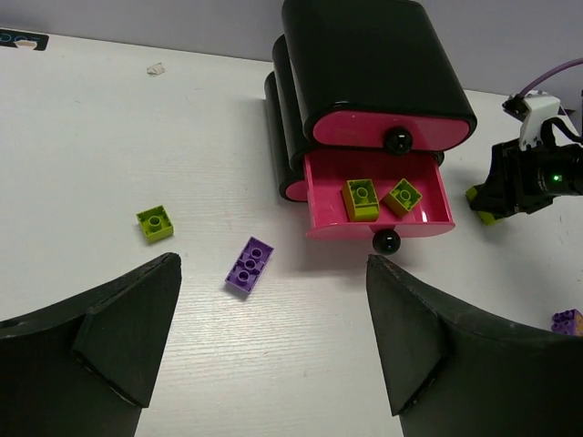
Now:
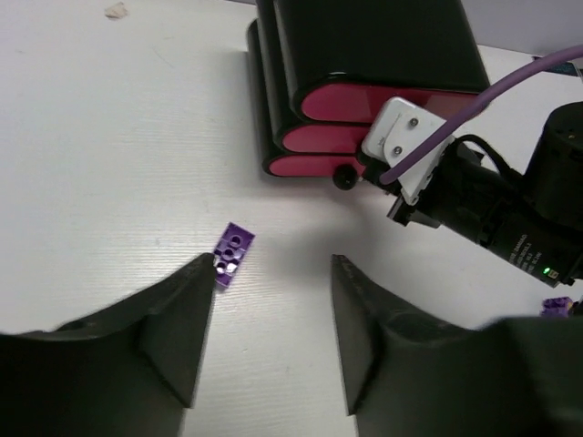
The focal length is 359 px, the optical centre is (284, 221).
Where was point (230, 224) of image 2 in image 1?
[251, 238]
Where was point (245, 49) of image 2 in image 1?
[263, 97]
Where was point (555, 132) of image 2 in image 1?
moved
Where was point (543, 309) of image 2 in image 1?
[553, 323]
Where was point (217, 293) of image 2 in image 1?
[237, 301]
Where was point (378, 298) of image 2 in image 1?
on the gripper
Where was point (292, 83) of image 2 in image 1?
[305, 112]
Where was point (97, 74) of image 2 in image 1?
[139, 117]
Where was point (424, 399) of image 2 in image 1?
on the gripper
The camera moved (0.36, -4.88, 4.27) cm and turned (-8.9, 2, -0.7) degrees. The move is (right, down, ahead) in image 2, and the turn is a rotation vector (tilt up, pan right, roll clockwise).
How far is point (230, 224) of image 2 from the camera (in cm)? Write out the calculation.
Same point in image 1: (251, 238)
Lens distortion: small
Corrected for the turn = (251, 238) rotated by (8.9, -2, 0.7) degrees = (238, 182)
Parallax in y = 182 - 224 = -42 px
Pixels from centre = 182 - 221 = -39 px
Depth = (focal length × move down - pixels from centre × move ahead) / parallax = (359 × (-4.88) - (-39) × 4.27) / (-42) = (-1751.92 - (-166.53)) / (-42) = -1585.39 / (-42) = 37.7 cm
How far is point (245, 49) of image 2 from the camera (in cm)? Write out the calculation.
Same point in image 1: (263, 97)
Lens distortion: small
Corrected for the turn = (263, 97) rotated by (8.9, -2, 0.7) degrees = (250, 30)
Parallax in y = 30 - 49 = -19 px
Pixels from centre = 30 - 221 = -191 px
Depth = (focal length × move down - pixels from centre × move ahead) / parallax = (359 × (-4.88) - (-191) × 4.27) / (-19) = (-1751.92 - (-815.57)) / (-19) = -936.35 / (-19) = 49.3 cm
